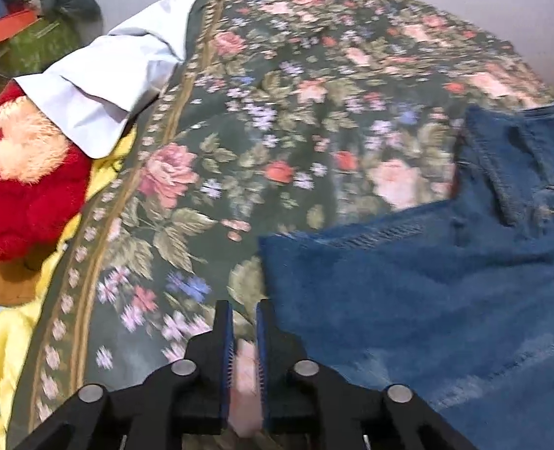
Where in the image can you see the white cloth? Answer "unknown" if you can't see it.
column 107, row 79
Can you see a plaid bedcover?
No.
Checking: how far is the red plush toy from my camera right now? Answer "unknown" if you can't see it.
~23.4 cm.
I'd like the distance from the camera to the surface at column 382, row 280.
~19.7 cm.
Which is the more faraway one, the dark green floral bedspread at pixel column 245, row 114 or the surface at column 329, row 261? Answer "unknown" if you can't see it.
The dark green floral bedspread at pixel column 245, row 114.
How far from the camera would you say the surface at column 104, row 154 is?
~29.6 cm.
